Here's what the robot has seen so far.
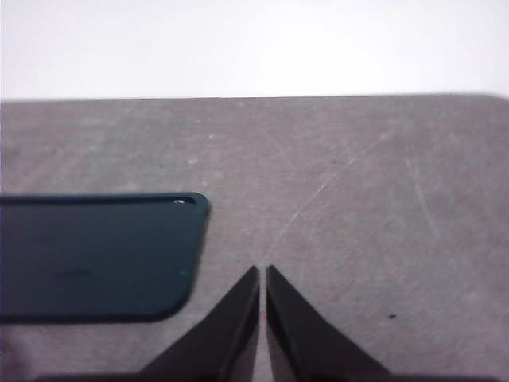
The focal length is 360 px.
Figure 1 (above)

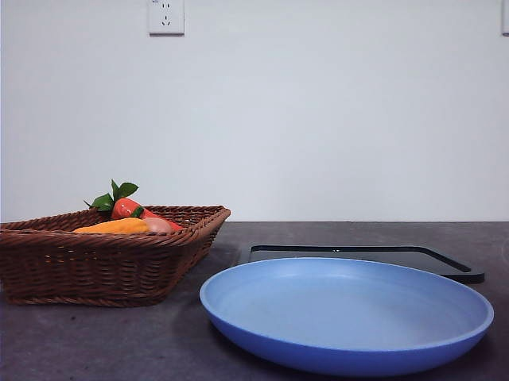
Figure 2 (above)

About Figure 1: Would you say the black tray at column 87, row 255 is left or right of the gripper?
left

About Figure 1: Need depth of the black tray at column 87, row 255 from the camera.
31.5 cm

